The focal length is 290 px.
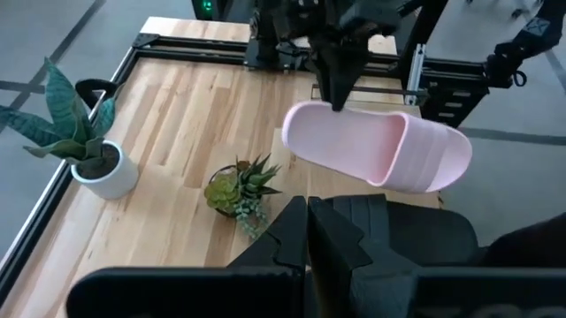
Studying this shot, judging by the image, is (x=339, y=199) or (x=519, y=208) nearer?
(x=339, y=199)

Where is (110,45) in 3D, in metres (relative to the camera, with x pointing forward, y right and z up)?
(2.213, -1.358, 0.906)

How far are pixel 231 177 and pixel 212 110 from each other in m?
0.253

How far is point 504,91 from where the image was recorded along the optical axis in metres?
2.055

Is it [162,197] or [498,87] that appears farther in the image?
[498,87]

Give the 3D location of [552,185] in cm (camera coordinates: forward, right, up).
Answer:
(164.8, 155.4, -14.3)

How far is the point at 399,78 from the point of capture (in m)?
0.768

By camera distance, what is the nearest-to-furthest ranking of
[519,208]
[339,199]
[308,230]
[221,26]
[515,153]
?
[308,230] < [339,199] < [221,26] < [519,208] < [515,153]

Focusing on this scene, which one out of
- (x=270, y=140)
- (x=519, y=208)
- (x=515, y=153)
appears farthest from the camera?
(x=515, y=153)

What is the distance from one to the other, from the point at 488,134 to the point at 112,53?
2.730m

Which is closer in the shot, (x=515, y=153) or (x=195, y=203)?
(x=195, y=203)

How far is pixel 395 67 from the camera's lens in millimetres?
756

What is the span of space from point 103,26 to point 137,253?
100.55 inches

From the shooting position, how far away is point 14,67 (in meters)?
2.072

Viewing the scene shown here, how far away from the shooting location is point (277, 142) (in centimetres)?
66.3

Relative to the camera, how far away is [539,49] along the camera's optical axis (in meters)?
0.664

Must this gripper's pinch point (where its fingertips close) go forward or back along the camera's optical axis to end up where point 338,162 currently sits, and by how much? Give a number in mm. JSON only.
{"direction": "forward", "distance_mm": 242}

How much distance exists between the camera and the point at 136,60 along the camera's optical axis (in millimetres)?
800

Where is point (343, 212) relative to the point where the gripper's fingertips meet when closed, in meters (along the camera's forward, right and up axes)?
(0.272, 0.068, -0.049)

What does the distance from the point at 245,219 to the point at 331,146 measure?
0.816ft

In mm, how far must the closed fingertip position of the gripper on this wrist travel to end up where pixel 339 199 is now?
297

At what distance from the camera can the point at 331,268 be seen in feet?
0.231

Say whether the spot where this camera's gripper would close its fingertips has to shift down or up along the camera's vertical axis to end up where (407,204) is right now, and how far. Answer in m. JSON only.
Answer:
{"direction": "down", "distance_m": 0.041}

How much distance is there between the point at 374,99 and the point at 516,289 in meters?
0.750

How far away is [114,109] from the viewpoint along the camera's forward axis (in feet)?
1.530

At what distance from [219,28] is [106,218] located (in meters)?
0.627

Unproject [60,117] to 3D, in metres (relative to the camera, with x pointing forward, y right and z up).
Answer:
(0.469, -0.371, 0.074)
